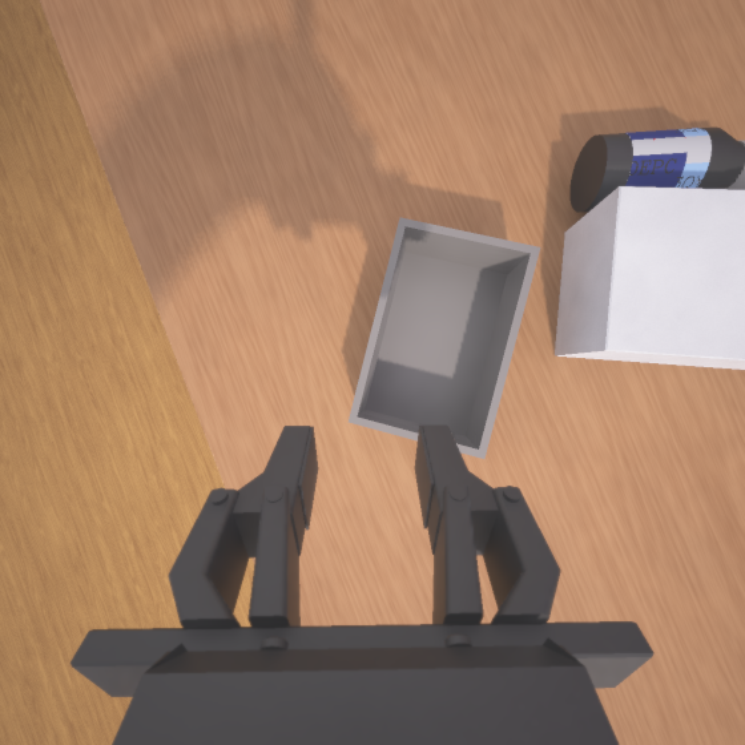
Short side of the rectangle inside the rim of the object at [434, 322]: 80 mm
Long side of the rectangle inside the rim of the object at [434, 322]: 127 mm
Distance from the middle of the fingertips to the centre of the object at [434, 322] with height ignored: 64 mm
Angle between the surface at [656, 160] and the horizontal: 14 degrees
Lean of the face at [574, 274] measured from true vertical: 0 degrees
